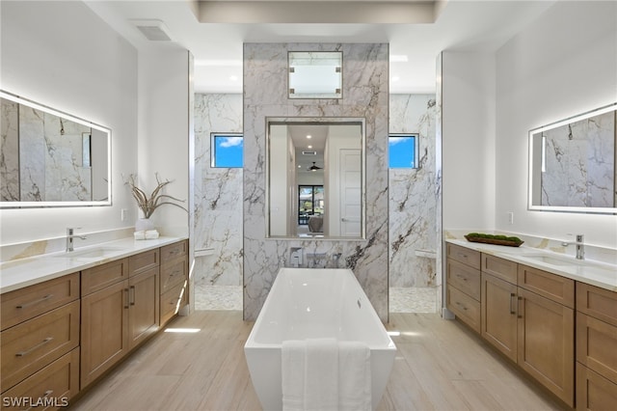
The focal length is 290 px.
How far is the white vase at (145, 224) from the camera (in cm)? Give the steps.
Edges: (135, 224), (153, 224)
Actual size ≈ 18.7 cm
Apparent size = 153 - 135 = 18 px
Depth = focal length × actual size / apparent size = 290 × 18.7 / 18 = 301.3 cm
